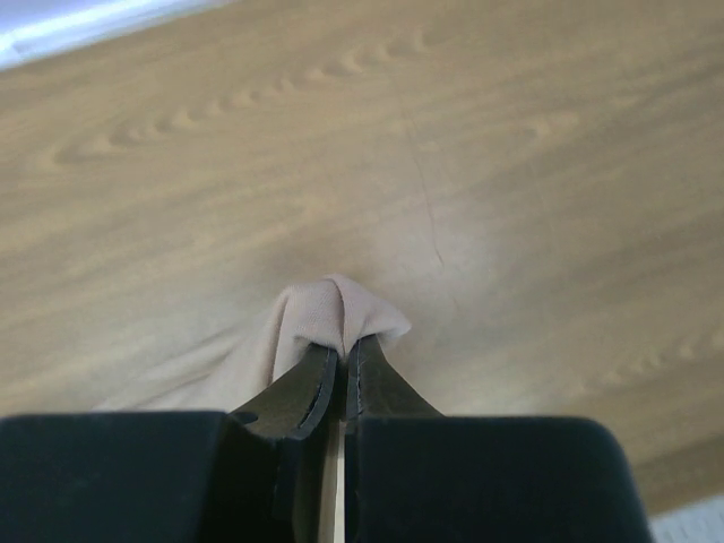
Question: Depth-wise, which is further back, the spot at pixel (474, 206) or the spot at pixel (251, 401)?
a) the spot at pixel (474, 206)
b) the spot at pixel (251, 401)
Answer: a

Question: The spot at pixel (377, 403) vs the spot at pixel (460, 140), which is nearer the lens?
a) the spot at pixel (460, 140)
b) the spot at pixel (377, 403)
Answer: b

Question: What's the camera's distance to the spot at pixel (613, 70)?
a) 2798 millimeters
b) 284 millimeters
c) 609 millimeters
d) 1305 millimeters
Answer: b

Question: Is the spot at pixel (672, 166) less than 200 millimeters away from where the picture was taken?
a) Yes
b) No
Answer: b

